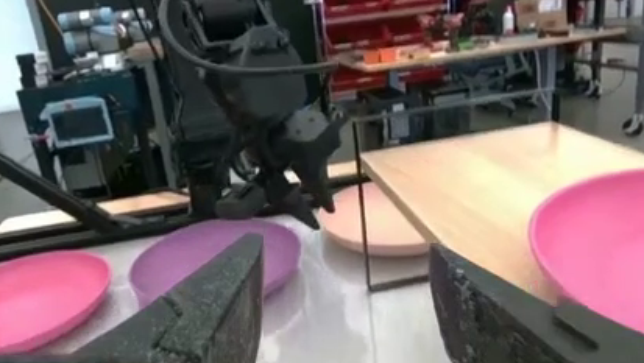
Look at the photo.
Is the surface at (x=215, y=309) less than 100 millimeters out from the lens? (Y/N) Y
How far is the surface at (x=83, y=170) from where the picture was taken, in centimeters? Maybe 259.0 centimeters.
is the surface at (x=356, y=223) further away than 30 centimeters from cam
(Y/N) Y
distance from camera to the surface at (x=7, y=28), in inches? Roughly 169.8 inches.
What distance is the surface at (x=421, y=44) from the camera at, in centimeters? About 332.4 centimeters.
